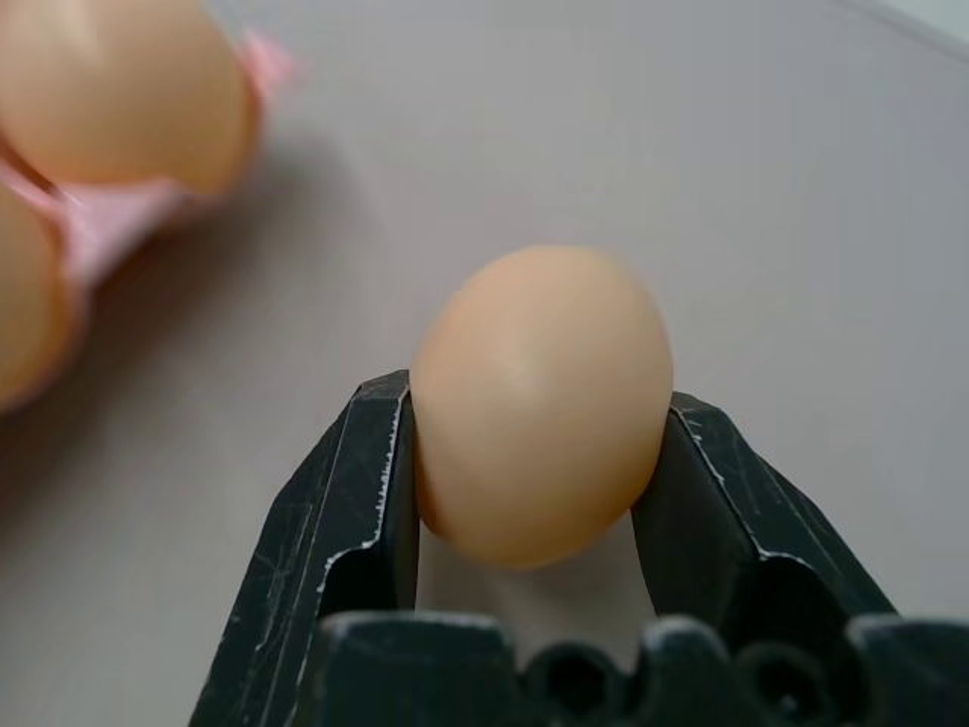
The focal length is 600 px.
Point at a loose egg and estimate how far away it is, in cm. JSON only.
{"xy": [542, 385], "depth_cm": 7.3}
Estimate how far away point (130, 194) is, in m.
0.103
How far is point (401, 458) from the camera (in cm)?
7.2
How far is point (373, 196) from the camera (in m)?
0.134
